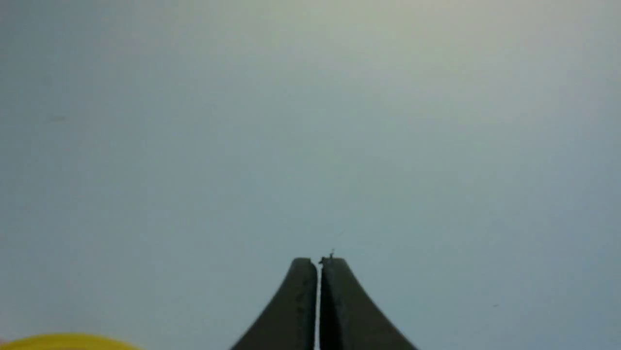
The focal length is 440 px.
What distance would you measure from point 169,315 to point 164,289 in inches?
1.22

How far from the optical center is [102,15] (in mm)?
538

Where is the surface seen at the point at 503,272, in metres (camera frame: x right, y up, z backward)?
(0.229, -0.109, -0.525)

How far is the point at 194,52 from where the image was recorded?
53.5cm

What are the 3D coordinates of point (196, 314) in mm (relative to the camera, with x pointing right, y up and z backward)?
(-136, -158, -520)

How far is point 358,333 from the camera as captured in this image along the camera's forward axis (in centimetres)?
7.9

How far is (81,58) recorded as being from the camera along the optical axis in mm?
534

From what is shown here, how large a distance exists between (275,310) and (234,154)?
454 mm

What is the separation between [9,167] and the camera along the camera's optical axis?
0.528m

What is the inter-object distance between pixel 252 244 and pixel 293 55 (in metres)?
0.235

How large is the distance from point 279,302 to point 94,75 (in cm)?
53.4

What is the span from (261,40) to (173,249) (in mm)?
273

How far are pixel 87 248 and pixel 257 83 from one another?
11.12 inches

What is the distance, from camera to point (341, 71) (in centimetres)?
53.4

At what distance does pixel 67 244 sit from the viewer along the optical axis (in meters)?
0.524

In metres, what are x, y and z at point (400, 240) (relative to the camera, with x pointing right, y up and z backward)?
(0.107, -0.072, -0.525)

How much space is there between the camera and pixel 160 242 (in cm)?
52.3

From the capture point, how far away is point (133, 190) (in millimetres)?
526
